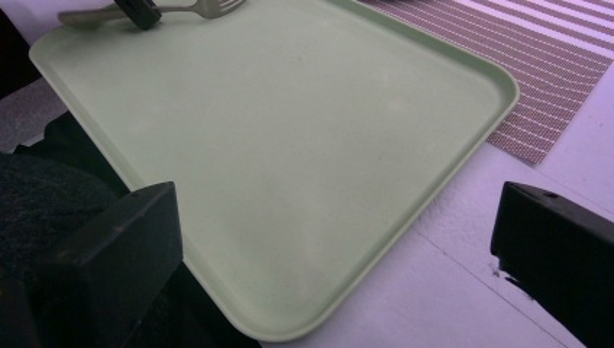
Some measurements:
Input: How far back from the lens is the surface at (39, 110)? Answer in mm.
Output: 1177 mm
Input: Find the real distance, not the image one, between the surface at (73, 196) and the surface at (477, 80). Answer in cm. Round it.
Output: 32 cm
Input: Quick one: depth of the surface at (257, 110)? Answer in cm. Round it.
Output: 25 cm
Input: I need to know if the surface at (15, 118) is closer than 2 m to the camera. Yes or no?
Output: yes
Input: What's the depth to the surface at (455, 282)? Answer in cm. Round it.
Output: 18 cm
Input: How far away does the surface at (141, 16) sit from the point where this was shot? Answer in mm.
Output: 315 mm
